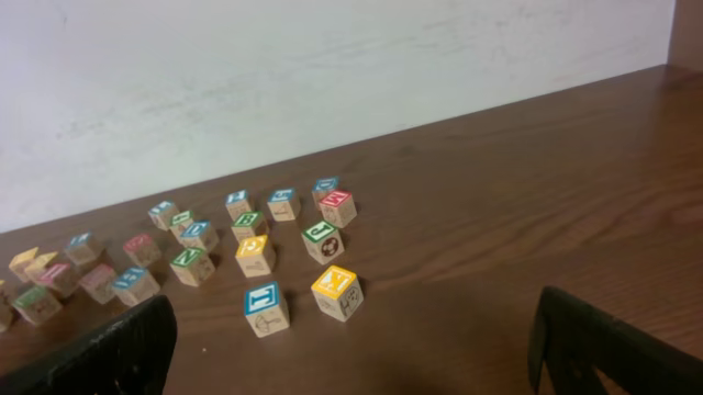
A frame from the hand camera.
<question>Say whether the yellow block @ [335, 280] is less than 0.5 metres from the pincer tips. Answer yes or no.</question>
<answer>Yes.</answer>
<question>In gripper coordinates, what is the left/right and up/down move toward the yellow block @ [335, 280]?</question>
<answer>0.012 metres left and 0.119 metres down.</answer>
